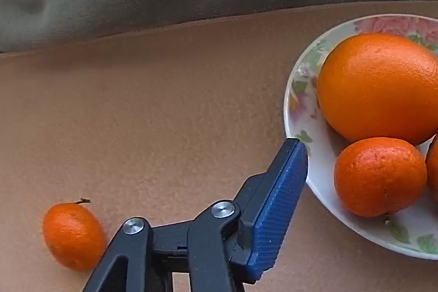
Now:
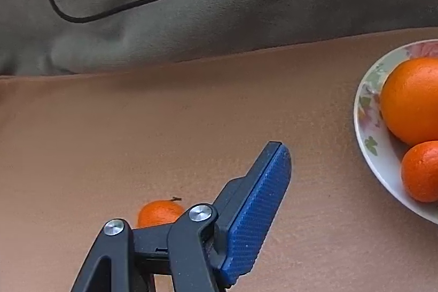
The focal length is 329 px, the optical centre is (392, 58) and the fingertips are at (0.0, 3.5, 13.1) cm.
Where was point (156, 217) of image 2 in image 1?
[57, 223]
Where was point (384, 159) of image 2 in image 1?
[319, 159]
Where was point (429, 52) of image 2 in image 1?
[383, 28]
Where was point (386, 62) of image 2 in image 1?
[330, 39]
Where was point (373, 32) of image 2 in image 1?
[318, 4]
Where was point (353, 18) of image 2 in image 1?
out of view
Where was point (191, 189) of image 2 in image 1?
[103, 188]
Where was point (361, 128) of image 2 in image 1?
[291, 119]
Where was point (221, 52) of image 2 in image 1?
[144, 25]
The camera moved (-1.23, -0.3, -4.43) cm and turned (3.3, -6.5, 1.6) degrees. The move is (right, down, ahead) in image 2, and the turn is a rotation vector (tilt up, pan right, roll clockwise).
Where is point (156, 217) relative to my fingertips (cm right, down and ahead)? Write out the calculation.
Same point in image 1: (57, 223)
Lens distortion: too large to triangulate
Depth ≈ 12.9 cm
Right of the camera ≈ -12.9 cm
Down from the camera ≈ 8.7 cm
Offset = (right, down, depth) - fingertips = (-12.9, 8.7, 12.9) - (0.0, 3.5, 13.1) = (-12.9, 5.2, -0.2) cm
Between the fingers? no
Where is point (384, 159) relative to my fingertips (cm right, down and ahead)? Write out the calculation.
Same point in image 1: (319, 159)
Lens distortion: too large to triangulate
Depth ≈ 20.2 cm
Right of the camera ≈ -0.5 cm
Down from the camera ≈ 6.4 cm
Offset = (right, down, depth) - fingertips = (-0.5, 6.4, 20.2) - (0.0, 3.5, 13.1) = (-0.5, 2.9, 7.1) cm
Between the fingers? no
